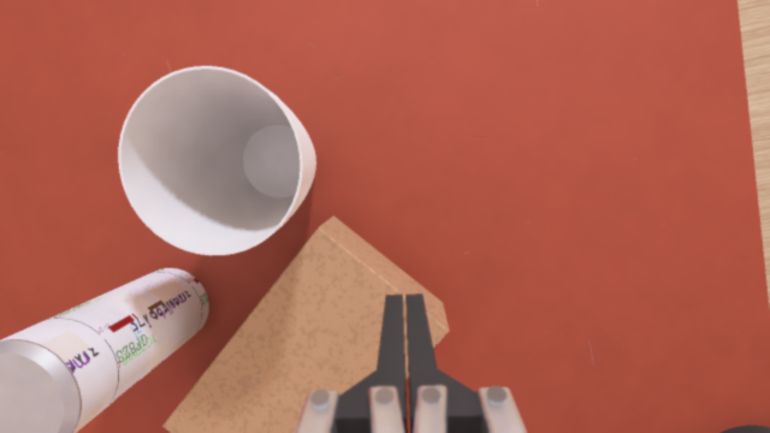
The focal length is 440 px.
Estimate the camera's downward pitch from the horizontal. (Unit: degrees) 82 deg.
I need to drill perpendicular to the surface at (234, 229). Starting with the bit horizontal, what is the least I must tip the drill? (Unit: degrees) 8 deg.
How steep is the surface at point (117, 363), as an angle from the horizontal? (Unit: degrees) 90 deg.
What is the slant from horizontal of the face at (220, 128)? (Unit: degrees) 80 deg.
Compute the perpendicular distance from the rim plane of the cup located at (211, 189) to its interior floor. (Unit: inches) 4 in.
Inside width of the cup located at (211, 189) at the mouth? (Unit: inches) 3 in.
